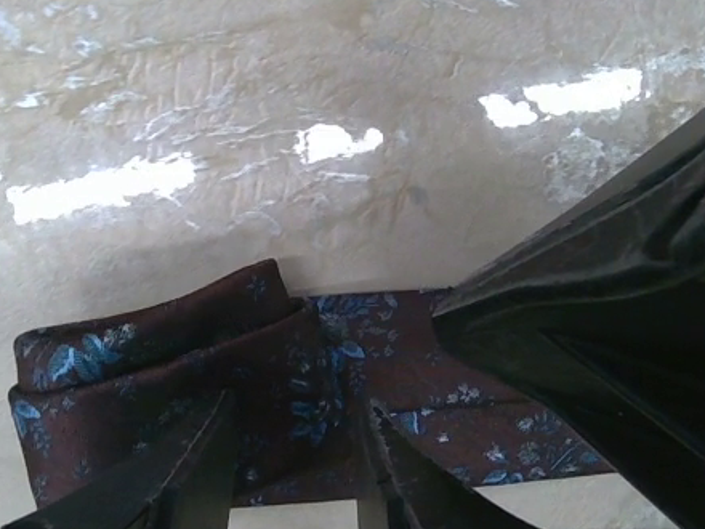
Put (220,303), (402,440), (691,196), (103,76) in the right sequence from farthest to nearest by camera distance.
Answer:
(103,76) → (220,303) → (402,440) → (691,196)

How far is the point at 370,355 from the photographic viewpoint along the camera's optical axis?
16.1cm

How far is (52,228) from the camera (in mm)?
164

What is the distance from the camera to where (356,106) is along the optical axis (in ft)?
0.549

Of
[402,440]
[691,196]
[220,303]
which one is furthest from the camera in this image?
[220,303]

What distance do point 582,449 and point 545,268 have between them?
0.102 meters

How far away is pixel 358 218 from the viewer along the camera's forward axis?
6.69 inches

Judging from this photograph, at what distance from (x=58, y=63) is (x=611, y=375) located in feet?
0.491

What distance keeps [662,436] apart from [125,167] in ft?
0.453

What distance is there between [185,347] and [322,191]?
5.8cm

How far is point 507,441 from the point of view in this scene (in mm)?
171

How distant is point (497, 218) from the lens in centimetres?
17.3

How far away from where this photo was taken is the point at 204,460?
0.330 feet

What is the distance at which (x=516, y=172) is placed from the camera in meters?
0.172

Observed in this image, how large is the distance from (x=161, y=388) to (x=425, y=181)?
87 millimetres

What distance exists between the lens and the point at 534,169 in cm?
17.2

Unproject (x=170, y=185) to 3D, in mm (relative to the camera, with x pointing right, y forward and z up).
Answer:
(-48, 166, 21)

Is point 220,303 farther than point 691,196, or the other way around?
point 220,303

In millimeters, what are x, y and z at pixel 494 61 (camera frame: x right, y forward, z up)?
(37, 169, 53)

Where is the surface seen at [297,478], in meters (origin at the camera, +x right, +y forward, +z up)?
(-0.014, 0.155, -0.054)

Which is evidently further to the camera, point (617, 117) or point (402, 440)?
point (617, 117)

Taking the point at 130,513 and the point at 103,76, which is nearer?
the point at 130,513

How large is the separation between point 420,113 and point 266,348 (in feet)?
0.248
